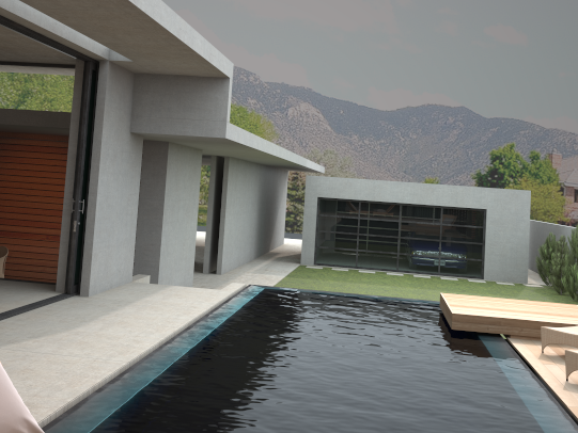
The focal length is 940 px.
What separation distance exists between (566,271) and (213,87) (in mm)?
13677

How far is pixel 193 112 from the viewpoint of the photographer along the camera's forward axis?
14.2 m

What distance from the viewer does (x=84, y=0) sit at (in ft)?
27.8

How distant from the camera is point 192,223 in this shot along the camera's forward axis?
19928 mm

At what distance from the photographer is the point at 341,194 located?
29.8 meters

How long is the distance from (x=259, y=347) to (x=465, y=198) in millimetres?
20175

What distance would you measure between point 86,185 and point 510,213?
18.8 m

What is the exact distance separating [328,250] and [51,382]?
22.6m

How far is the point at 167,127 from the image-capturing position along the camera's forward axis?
14.3 meters

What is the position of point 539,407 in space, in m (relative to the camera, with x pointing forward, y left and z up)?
(8.37, -2.08, -1.57)

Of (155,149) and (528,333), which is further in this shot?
(155,149)

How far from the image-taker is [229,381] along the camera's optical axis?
834 cm

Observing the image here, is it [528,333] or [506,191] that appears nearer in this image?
[528,333]

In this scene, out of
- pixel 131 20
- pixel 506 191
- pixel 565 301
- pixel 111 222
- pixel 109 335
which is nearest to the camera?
pixel 131 20

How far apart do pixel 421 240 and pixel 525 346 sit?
18.0m

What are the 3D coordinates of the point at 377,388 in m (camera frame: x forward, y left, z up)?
(8.57, -0.76, -1.48)

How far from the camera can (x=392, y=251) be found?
29846 millimetres

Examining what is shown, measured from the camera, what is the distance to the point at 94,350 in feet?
30.1

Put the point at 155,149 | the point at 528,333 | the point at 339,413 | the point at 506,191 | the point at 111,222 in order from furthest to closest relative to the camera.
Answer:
the point at 506,191 > the point at 155,149 > the point at 111,222 > the point at 528,333 > the point at 339,413

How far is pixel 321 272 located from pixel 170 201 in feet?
35.1

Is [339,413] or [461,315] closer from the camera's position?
[339,413]

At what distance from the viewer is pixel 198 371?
8628 millimetres

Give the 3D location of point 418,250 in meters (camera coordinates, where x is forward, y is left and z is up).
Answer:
(29.77, -3.94, -0.98)
